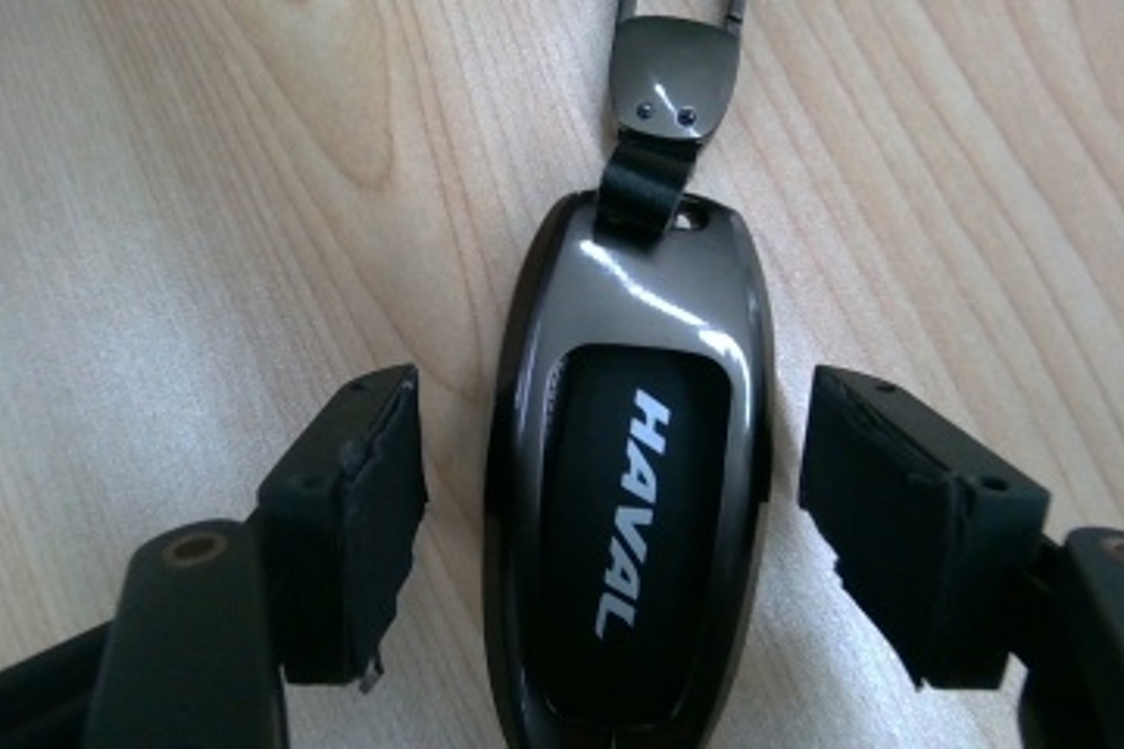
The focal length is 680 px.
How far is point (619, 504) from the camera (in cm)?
8.5
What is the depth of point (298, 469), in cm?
7.0
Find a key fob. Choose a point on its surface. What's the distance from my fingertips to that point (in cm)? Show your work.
Where the fingertips would meet: at (608, 413), depth: about 11.2 cm
Key fob: at (632, 416), depth: about 8.7 cm
Ahead = object depth - fingertip depth = 8.7 - 11.2 = -2.5 cm
Right of the fingertips: about 0.1 cm
Down from the fingertips: about -0.1 cm
Distance = sqrt(ahead^2 + right^2 + down^2) = sqrt((-2.5)^2 + 0.1^2 + (-0.1)^2) = 2.5 cm
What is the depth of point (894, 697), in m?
0.11
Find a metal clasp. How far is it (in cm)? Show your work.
Pixel: (672, 54)
Edge pixels: (614, 60), (735, 74)
Span in the image = sqrt((735 - 614)^2 + (74 - 60)^2) = 122 px
Real span: about 1.9 cm
Distance from the camera = focal length * real span / span in the image = 680 * 1.9 / 122 = 10.6 cm
